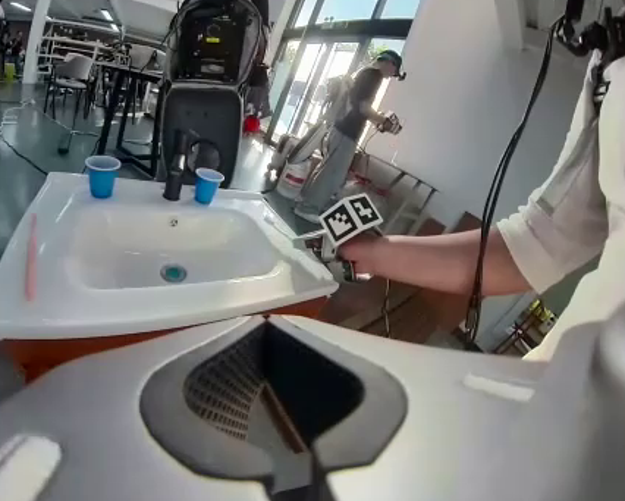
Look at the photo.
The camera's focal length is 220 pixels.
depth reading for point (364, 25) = 8.0 ft
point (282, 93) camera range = 12.1 ft
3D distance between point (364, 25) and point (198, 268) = 13.7 ft
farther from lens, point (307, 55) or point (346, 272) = point (307, 55)
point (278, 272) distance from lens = 1.4 ft
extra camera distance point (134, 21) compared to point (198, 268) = 5.0 ft
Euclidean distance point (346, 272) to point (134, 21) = 19.4 ft
